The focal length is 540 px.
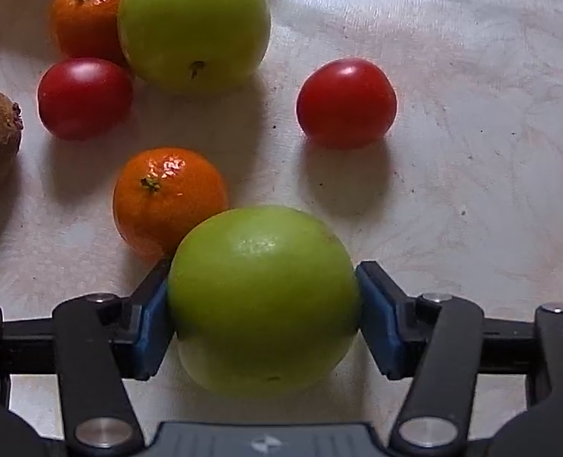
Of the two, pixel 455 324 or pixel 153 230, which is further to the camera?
pixel 153 230

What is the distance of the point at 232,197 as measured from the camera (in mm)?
191

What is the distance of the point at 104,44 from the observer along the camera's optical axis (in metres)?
0.192

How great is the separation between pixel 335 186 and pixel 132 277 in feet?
0.249

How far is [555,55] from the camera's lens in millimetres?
204

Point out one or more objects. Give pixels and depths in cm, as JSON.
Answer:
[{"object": "green apple", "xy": [262, 307], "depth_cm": 11.4}]

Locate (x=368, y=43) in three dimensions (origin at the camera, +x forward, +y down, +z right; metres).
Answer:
(0.208, -0.072, 0.035)

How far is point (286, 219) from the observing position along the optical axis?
12.4 centimetres

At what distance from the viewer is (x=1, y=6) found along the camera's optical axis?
8.80 inches

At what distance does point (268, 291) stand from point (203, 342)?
1.9 cm

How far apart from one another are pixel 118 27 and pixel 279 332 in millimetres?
126

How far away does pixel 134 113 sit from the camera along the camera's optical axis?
20.3cm

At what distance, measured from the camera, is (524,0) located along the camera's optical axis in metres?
0.213

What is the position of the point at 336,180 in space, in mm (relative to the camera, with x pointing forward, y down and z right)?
(191, -16, 19)

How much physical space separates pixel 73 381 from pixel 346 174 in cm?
13.7

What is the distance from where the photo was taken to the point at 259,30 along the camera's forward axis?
175mm

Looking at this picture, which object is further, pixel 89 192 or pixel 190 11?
pixel 89 192

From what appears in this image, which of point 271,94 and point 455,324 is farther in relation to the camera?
point 271,94
